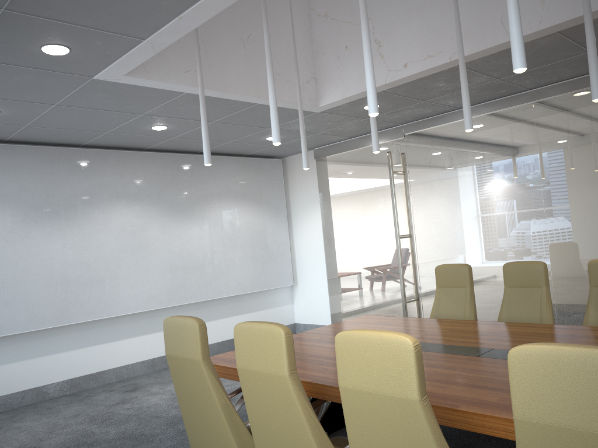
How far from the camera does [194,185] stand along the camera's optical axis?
871 centimetres

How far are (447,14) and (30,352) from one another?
661 cm

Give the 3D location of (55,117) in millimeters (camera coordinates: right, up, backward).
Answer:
(-2800, 1227, -5961)

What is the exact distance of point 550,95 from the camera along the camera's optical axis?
6592mm

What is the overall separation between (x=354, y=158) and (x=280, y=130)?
1.72m

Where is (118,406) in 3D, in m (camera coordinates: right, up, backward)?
(-2.23, -2.25, -6.39)

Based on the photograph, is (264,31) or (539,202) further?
(539,202)

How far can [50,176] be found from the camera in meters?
7.11

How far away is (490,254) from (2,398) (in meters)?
6.78

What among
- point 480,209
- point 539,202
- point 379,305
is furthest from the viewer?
point 379,305

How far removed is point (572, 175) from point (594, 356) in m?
5.58

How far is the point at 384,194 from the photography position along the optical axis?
8.56 meters

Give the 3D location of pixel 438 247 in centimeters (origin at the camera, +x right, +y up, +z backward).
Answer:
(213, -35, -787)

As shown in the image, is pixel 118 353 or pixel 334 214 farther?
pixel 334 214

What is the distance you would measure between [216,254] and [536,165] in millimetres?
5152

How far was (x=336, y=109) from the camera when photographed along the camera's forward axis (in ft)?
22.5

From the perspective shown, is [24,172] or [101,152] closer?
[24,172]

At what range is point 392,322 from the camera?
5.32m

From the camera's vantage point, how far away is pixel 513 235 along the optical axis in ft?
23.1

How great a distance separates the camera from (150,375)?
7.83m

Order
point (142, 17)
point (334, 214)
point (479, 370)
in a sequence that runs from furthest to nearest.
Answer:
point (334, 214) > point (142, 17) > point (479, 370)

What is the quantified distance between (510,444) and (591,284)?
1654 millimetres

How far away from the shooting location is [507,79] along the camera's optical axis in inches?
242
